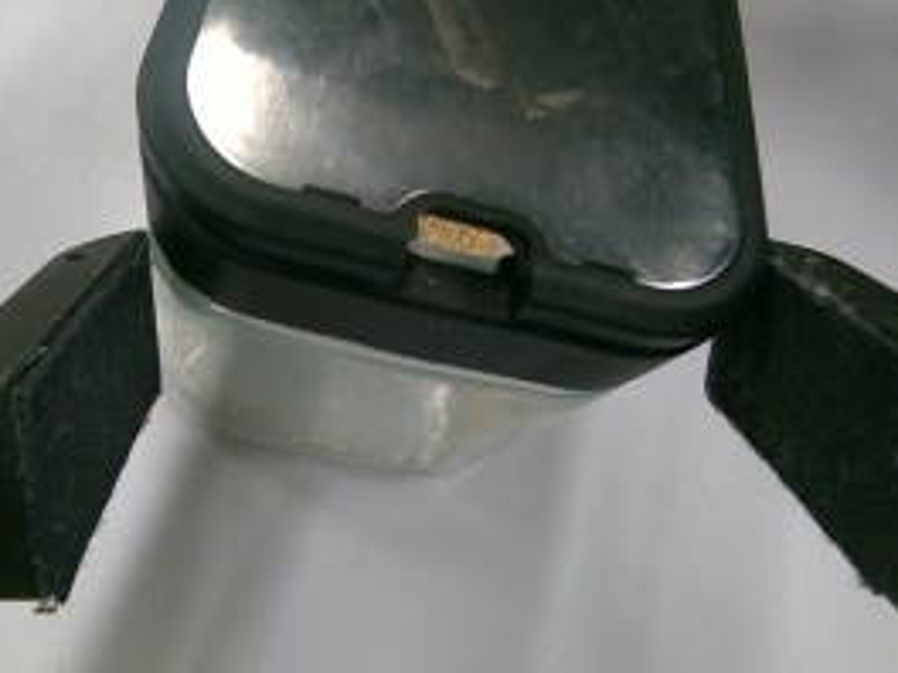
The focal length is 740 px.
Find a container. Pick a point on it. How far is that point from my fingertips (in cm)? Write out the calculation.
Where the fingertips would meet: pixel (426, 278), depth ≈ 11.2 cm
Container: pixel (447, 144), depth ≈ 8.8 cm
Forward = object depth - fingertip depth = 8.8 - 11.2 = -2.4 cm
Right of the fingertips ≈ 0.0 cm
Down from the fingertips ≈ -1.6 cm
Distance = √(forward² + right² + down²) = √((-2.4)² + 0.0² + (-1.6)²) = 2.9 cm
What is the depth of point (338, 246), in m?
0.08
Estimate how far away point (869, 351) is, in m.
0.07
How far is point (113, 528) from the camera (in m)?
0.14
